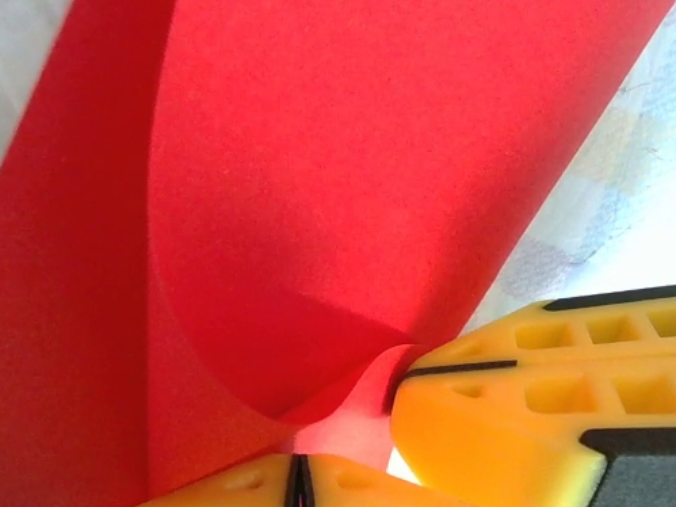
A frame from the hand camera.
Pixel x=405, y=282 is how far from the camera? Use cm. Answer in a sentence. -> The estimated depth of pixel x=405, y=282 from the camera is 9.1cm.
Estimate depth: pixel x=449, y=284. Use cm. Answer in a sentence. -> The distance between the lens and pixel x=449, y=284 is 10.3cm.
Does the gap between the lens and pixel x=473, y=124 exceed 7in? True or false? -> false
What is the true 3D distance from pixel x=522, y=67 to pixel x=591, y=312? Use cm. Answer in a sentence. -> The direct distance between pixel x=522, y=67 and pixel x=591, y=312 works out to 5.2cm.
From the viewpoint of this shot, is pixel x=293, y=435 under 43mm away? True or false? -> false
